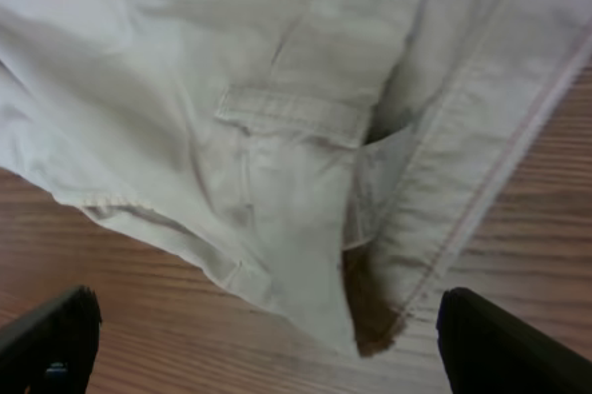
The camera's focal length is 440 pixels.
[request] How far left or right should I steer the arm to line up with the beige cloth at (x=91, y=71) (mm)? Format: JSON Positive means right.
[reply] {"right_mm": -93}
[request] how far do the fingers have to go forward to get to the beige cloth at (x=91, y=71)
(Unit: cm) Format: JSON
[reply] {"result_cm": 15.1}
